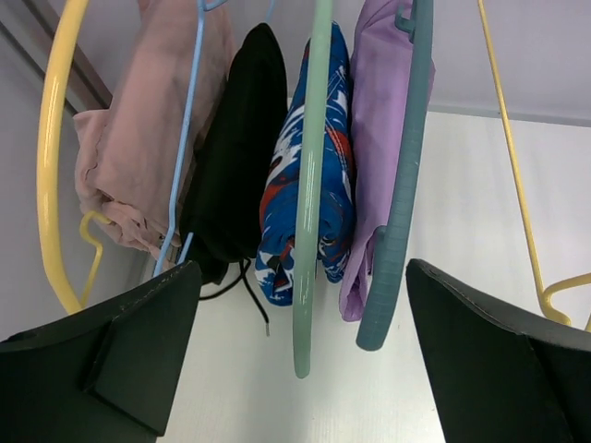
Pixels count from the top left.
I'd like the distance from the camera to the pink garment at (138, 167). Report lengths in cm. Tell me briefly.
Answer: 31.8 centimetres from the camera.
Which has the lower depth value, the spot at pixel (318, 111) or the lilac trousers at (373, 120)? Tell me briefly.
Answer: The spot at pixel (318, 111), I think.
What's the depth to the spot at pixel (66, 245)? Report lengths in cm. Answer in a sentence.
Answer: It's about 45.2 centimetres away.
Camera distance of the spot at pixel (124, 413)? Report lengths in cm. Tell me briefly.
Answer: Approximately 8.9 centimetres.
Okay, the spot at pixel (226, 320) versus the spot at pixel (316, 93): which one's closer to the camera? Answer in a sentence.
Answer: The spot at pixel (316, 93) sits closer.
